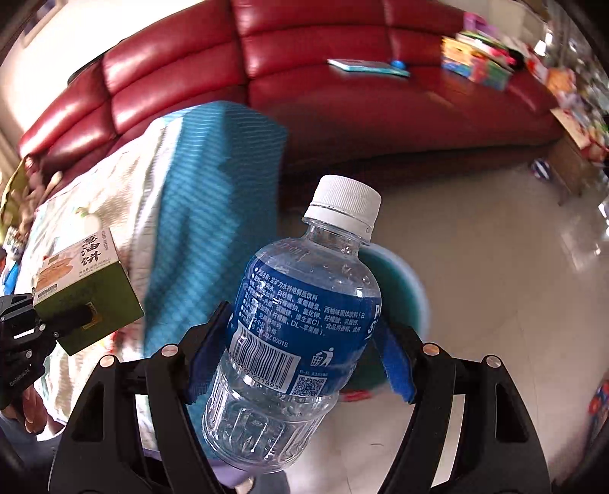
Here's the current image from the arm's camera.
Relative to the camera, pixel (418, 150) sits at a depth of sixty-three centimetres.
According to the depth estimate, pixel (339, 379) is nine centimetres from the camera.
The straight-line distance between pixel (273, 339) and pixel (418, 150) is seventy-five centimetres.
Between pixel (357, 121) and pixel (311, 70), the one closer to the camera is pixel (357, 121).
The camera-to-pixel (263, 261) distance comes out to nine centimetres.
